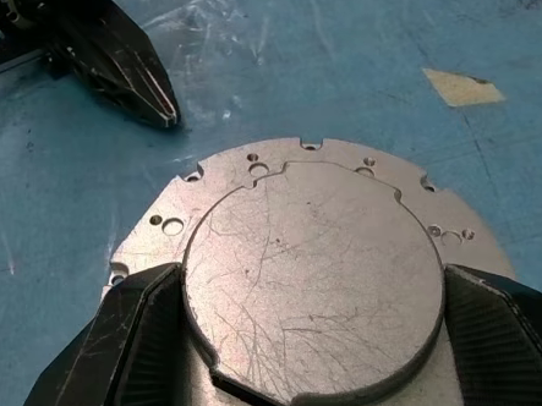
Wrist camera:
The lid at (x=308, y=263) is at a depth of 0.097 meters.
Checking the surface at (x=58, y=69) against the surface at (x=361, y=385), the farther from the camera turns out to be the surface at (x=58, y=69).
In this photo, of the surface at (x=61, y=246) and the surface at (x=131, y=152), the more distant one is the surface at (x=131, y=152).
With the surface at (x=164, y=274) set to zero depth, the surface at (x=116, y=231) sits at 0.079 meters.
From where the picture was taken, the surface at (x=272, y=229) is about 0.102 meters away.
